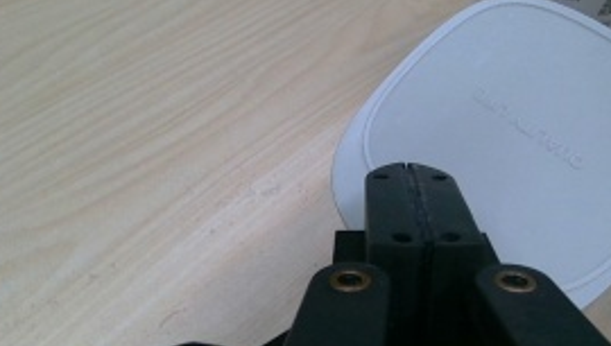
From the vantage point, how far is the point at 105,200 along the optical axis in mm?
251

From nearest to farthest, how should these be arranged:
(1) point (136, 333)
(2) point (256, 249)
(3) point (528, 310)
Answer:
(3) point (528, 310) → (1) point (136, 333) → (2) point (256, 249)

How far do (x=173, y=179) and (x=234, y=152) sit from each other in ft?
0.112

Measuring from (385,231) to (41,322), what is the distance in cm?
18.5

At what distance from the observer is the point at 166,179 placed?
10.20 inches

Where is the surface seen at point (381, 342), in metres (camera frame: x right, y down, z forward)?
(0.010, 0.022, 0.061)

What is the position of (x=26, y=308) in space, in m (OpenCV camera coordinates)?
(-0.115, 0.057, 0.218)

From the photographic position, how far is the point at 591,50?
0.130 m

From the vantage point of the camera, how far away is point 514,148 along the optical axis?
0.395 ft

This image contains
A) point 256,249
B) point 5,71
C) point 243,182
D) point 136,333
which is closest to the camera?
point 136,333

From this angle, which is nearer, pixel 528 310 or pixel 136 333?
pixel 528 310

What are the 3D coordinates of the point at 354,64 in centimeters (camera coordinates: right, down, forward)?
(3.2, -6.9, 31.7)

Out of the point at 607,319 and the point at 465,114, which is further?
the point at 607,319

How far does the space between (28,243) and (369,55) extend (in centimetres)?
21.7

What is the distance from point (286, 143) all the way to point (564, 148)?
6.71 inches

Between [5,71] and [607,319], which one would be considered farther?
[5,71]

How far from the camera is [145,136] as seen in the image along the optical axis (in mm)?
276

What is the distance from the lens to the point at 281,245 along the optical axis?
237 mm

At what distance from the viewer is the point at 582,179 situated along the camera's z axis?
120 mm

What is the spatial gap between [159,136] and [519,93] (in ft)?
0.646

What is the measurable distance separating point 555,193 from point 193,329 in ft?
0.523

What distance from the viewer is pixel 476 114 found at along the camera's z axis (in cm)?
12.6

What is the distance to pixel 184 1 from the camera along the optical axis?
1.142 feet
